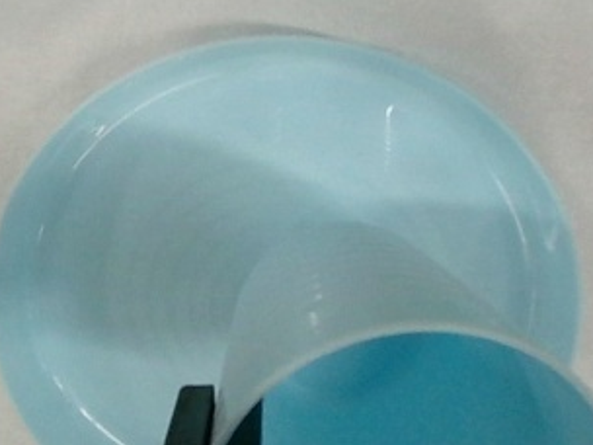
**please estimate depth for the spot at 186,186
No need to be exact.**
9 inches

**Tell me how far into the scene the plate seen at 219,207 sits, measured from the camera. No need to be exact.**
9 inches

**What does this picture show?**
A close view of a cup with a blue interior in front of a light blue plate on a pale surface, with a black part at the bottom edge that looks like the gripper.

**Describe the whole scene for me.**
A round, shiny light blue plate lies on a pale, off-white surface. In front of it, at the bottom right, is a translucent whitish cup with a bright blue inside, cut off by the frame. A black piece, probably part of the gripper, shows at the bottom edge beside the cup.

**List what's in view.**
Light blue plate, translucent cup with blue inside, black gripper part, pale surface

